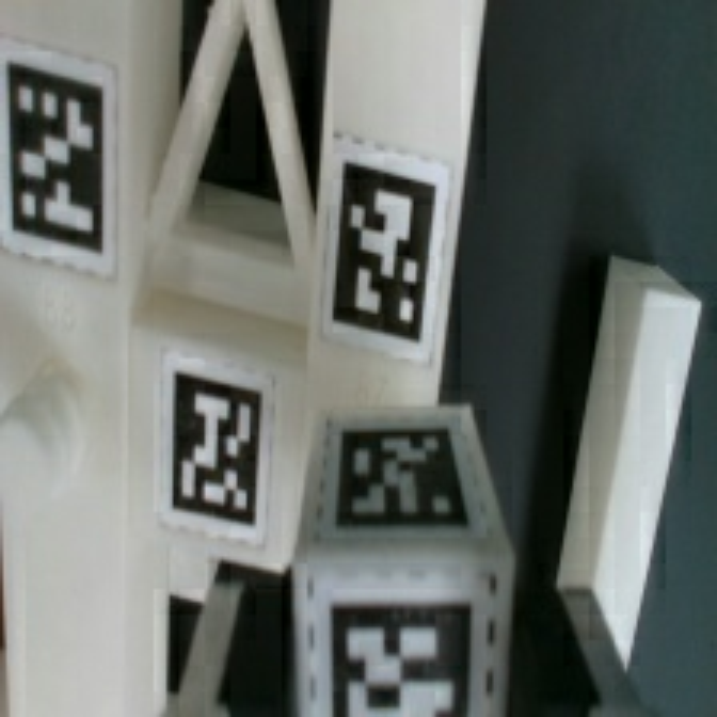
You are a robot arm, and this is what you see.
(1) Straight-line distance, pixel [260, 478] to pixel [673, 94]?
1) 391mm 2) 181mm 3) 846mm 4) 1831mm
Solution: 2
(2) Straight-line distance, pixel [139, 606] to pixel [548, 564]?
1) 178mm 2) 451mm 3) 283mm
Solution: 1
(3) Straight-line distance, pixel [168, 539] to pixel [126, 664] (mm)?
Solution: 25mm
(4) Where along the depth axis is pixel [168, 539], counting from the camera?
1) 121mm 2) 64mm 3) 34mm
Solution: 1
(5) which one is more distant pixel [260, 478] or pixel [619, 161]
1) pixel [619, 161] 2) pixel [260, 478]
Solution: 1
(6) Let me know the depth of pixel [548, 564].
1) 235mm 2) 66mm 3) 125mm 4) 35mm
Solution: 1
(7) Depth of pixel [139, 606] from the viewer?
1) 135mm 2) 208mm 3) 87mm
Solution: 1
